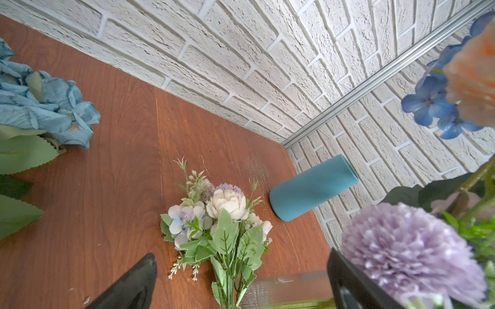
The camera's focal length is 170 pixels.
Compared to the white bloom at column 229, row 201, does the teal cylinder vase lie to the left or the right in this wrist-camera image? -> right
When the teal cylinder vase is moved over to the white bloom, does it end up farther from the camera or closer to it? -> closer
